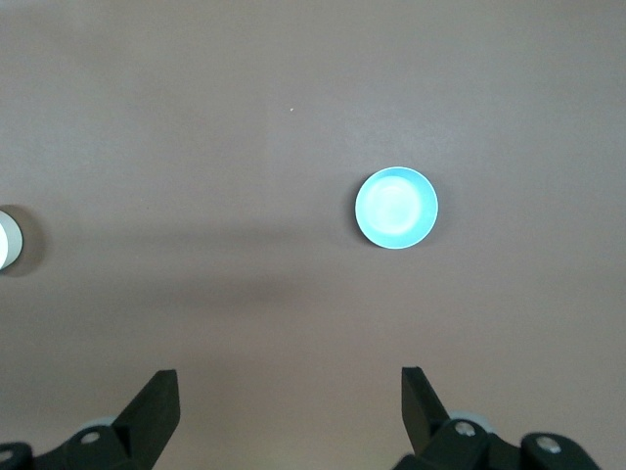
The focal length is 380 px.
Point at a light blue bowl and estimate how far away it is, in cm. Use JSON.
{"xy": [396, 208], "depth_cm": 58.8}
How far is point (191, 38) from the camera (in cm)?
56.5
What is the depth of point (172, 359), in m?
0.646
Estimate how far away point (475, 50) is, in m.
0.556
